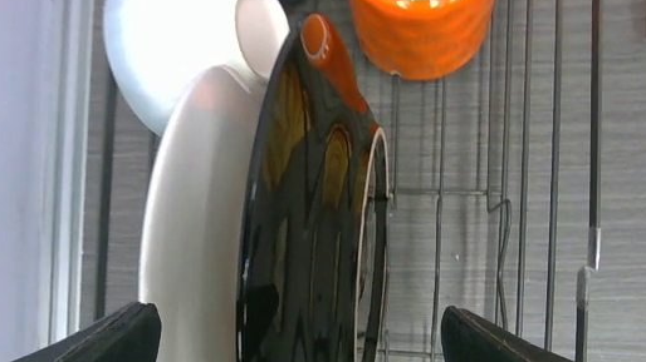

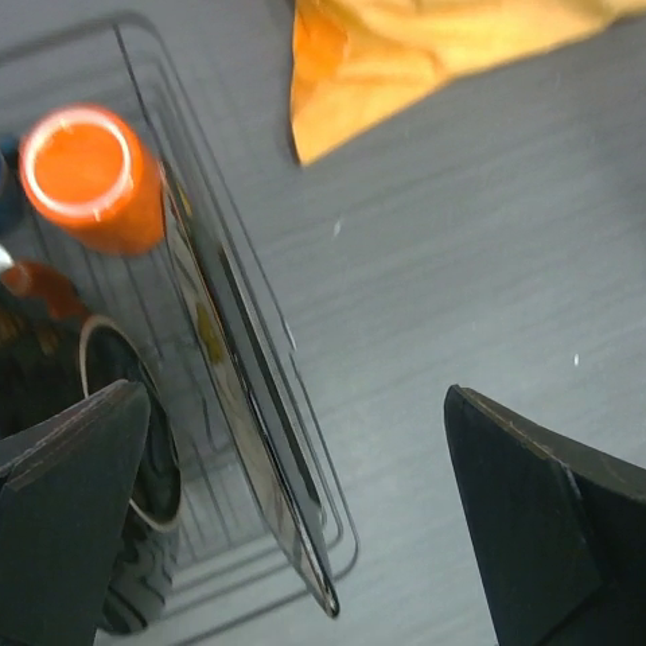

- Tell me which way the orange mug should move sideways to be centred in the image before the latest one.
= left
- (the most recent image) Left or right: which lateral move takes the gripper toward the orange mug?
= left
